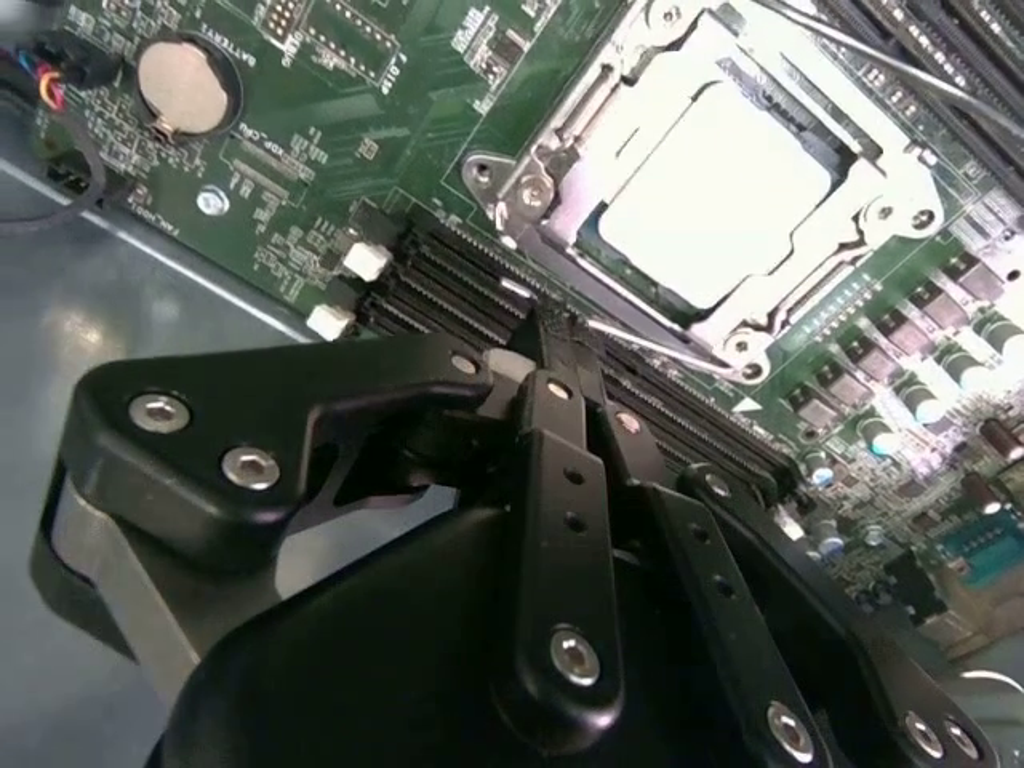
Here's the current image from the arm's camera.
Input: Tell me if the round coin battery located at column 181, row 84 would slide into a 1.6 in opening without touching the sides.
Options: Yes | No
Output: Yes
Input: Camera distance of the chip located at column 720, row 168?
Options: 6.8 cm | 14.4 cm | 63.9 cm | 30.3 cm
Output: 14.4 cm
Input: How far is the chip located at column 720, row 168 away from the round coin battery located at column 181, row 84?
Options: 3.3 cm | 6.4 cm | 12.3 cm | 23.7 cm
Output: 12.3 cm
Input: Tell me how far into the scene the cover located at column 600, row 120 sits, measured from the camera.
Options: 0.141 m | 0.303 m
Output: 0.141 m
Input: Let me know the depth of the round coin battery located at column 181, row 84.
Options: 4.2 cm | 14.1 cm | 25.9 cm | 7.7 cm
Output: 14.1 cm
